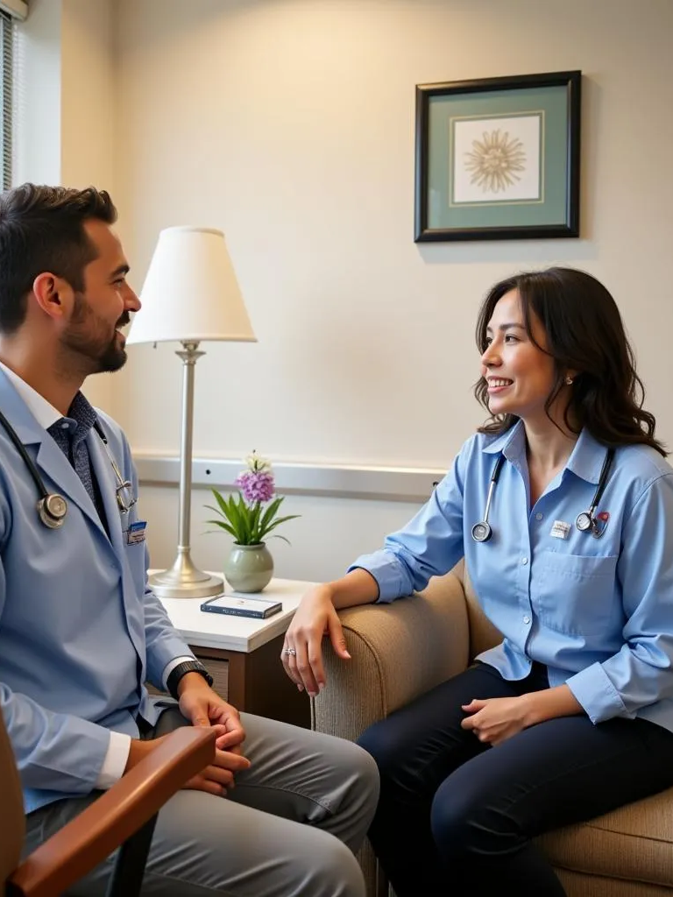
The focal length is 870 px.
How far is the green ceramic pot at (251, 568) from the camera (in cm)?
235.2
